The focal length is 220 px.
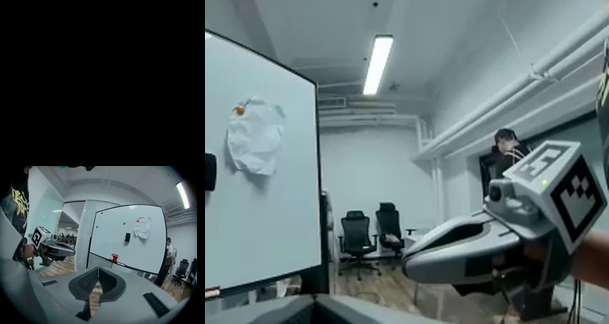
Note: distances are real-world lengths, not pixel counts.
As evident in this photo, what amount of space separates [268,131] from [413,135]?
363.9cm

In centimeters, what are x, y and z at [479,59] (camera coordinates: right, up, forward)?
(108.5, 142.7, 318.6)

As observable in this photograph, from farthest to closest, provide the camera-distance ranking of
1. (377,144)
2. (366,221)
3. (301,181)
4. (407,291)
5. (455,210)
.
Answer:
1. (377,144)
2. (455,210)
3. (366,221)
4. (407,291)
5. (301,181)

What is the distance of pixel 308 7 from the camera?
226.9cm

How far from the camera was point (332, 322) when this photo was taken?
0.246ft

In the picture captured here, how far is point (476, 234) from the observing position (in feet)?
0.848

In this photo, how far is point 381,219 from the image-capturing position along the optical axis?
3.471 m

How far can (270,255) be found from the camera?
0.549 m

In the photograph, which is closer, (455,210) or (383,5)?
(383,5)

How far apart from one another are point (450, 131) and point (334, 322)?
3290 millimetres

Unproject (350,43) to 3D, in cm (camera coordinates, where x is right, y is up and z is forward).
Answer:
(-70.6, 176.3, 300.7)

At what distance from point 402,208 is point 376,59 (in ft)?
7.599

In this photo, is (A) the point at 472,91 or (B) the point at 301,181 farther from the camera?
(A) the point at 472,91

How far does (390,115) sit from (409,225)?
1964 mm

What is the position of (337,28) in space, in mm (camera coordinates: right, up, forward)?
(-795, 1865, 2695)

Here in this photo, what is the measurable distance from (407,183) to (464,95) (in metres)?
1.664

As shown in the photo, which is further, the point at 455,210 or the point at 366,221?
the point at 455,210

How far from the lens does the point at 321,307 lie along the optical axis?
0.081 m

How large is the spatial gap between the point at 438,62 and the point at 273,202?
3692 mm

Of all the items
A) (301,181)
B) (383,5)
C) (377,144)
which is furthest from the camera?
(377,144)

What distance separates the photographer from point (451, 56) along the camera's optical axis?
11.897 feet

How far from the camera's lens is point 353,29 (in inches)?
109.80

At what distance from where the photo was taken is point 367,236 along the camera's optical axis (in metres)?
3.114
